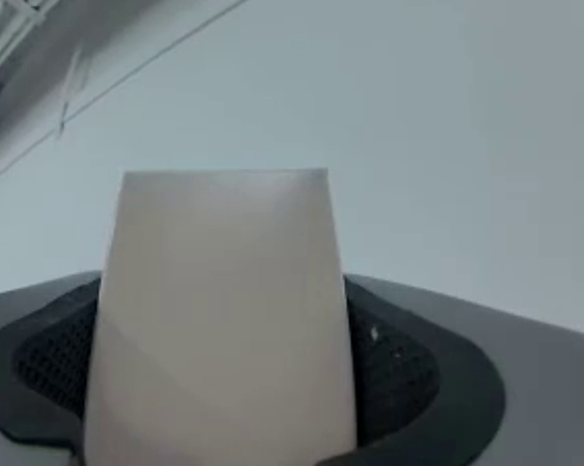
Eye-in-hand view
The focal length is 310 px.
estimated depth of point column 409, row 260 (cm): 51
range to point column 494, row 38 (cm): 48
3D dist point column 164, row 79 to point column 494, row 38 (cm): 92
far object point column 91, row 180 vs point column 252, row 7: point column 91, row 180
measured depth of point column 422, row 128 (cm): 53
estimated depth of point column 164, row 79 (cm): 87
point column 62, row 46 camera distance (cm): 153
